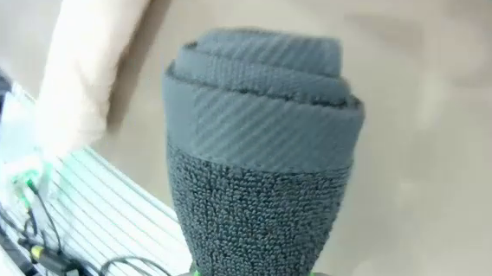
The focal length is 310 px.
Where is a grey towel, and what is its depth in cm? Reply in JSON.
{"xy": [265, 117], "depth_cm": 7.5}
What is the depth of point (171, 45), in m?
0.26
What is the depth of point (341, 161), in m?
0.09
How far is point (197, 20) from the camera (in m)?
0.24
